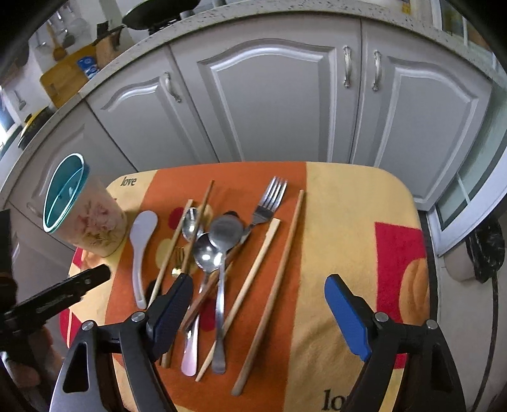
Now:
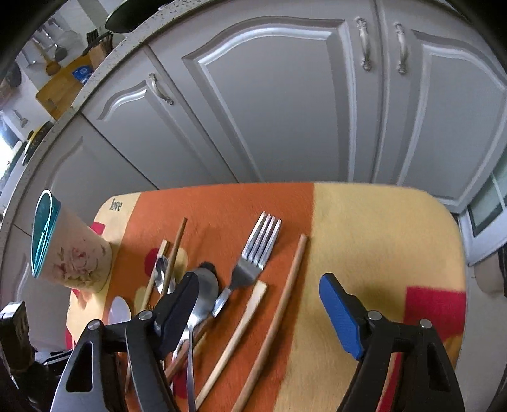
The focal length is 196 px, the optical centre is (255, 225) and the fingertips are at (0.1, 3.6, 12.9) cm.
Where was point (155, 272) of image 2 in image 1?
[181, 224]
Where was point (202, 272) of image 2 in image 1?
[228, 216]
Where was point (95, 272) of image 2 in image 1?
[113, 232]
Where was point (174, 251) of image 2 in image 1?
[203, 204]
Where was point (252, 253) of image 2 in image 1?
[267, 201]
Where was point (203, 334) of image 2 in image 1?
[230, 263]
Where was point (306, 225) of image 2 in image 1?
[303, 186]
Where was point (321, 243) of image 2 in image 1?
[314, 196]
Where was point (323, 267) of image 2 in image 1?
[316, 210]
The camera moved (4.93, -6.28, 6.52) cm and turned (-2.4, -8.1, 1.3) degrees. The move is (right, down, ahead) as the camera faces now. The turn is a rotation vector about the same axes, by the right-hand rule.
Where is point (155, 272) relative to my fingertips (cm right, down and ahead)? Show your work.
In image 1: (181, 224)
Lens distortion: too large to triangulate
Depth: about 18.4 cm
Right of the camera: about -10.6 cm
Down from the camera: about 5.0 cm
From the fingertips = (right, down, depth) - fingertips = (-10.6, 5.0, 18.4) - (0.1, 3.6, 12.9) = (-10.7, 1.4, 5.5) cm
Between the fingers? no
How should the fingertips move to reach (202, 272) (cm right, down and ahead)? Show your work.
In image 1: (228, 216)
Lens distortion: small
With the camera's turn undone = (228, 216) rotated by (2.4, 8.1, -1.3) degrees = (256, 208)
Shift in y = 208 - 272 = -64 px
Pixels from centre = 208 - 225 = -17 px
Depth = (focal length * move down - pixels from centre * move ahead) / shift = (196 * (-6.28) - (-17) * 6.52) / (-64) = (-1230.88 - (-110.84)) / (-64) = -1120.04 / (-64) = 17.5 cm
Right of the camera: about -5.0 cm
Down from the camera: about 4.4 cm
From the fingertips = (right, down, depth) - fingertips = (-5.0, 4.4, 17.5) - (0.1, 3.6, 12.9) = (-5.1, 0.8, 4.6) cm
Between the fingers? no
